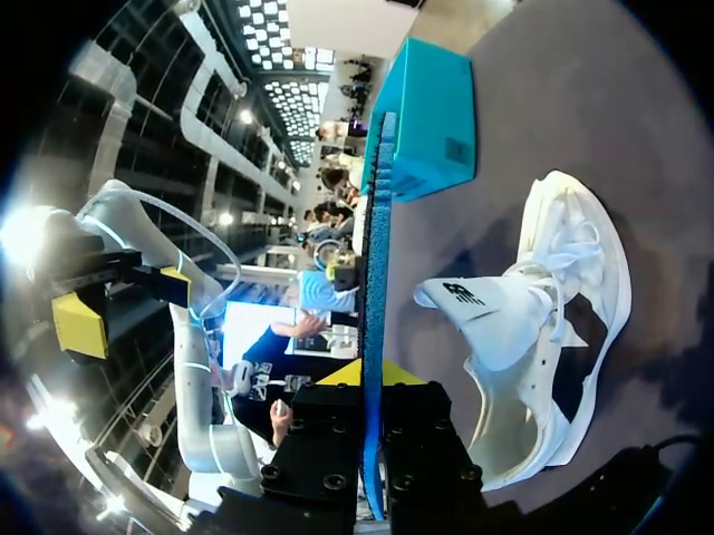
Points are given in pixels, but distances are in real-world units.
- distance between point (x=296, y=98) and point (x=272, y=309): 7.06 m
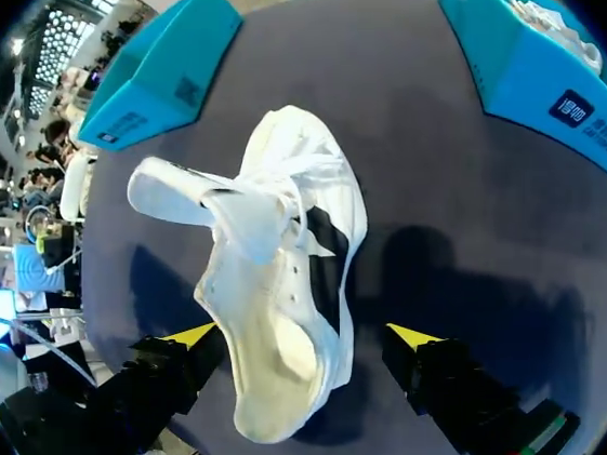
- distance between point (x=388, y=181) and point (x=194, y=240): 0.25 m
